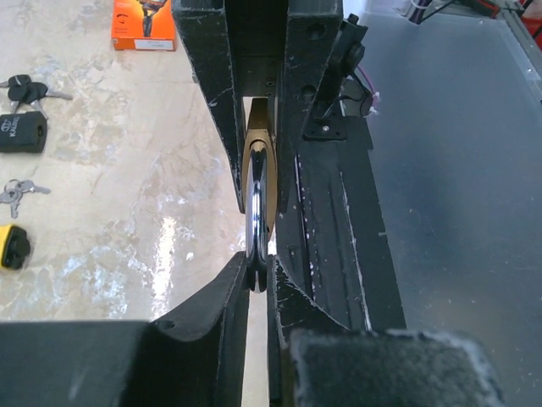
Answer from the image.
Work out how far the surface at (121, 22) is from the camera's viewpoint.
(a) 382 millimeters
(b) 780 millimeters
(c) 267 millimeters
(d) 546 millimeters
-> (d)
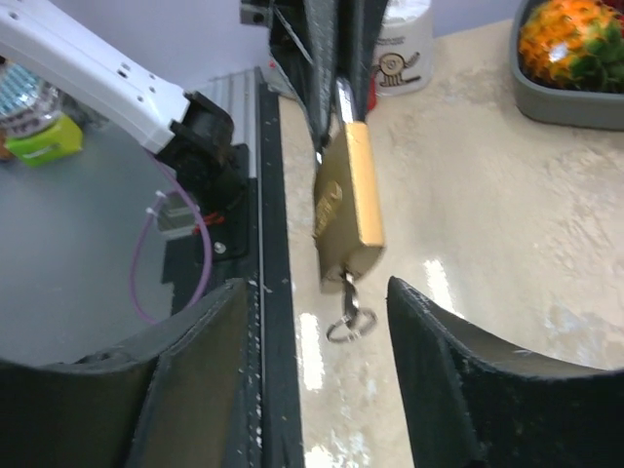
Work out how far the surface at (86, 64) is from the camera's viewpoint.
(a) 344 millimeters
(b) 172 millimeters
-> (a)
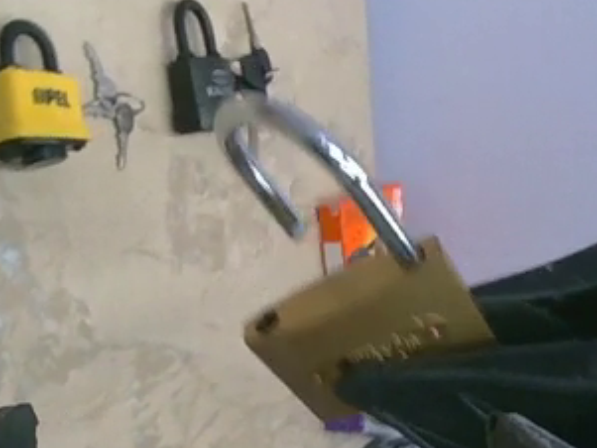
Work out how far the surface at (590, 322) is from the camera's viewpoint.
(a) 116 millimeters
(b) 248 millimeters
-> (b)
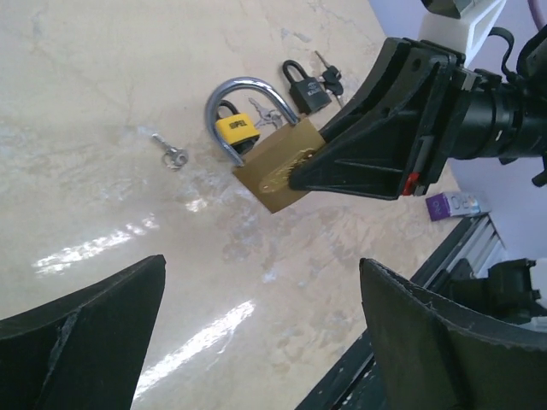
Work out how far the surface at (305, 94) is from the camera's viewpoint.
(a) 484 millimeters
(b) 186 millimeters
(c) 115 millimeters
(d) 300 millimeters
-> (a)
